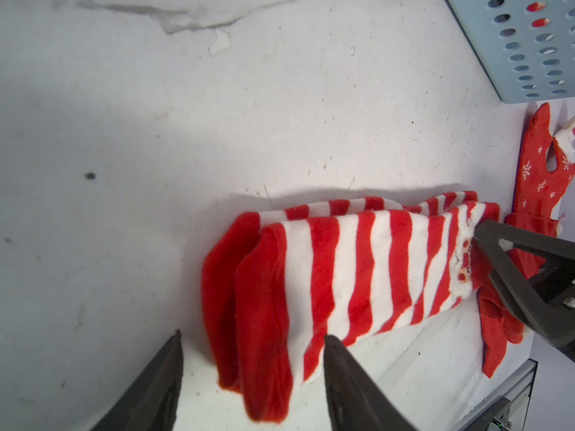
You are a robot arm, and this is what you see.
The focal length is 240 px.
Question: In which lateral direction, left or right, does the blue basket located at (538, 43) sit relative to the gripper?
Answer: Right.

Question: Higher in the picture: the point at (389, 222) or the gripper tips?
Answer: The point at (389, 222).

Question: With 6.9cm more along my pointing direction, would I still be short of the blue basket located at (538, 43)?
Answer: Yes.

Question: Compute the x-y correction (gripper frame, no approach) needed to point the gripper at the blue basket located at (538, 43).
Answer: 19.8cm right, then 11.0cm up.

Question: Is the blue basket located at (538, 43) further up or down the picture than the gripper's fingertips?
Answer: Up.

